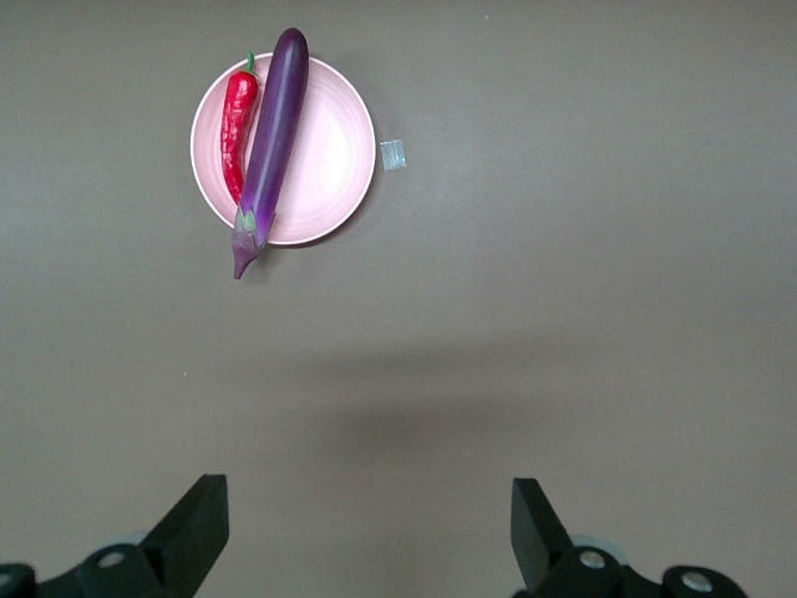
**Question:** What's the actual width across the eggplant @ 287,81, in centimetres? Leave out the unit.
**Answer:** 3.6

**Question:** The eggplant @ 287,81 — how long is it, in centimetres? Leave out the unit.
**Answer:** 24.2

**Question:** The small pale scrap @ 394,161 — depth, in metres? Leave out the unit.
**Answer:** 0.525

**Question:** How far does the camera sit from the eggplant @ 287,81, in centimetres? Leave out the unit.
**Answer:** 46.9

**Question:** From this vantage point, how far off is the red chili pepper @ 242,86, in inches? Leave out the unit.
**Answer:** 19.2

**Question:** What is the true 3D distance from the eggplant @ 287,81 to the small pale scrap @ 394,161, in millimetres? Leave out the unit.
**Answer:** 133

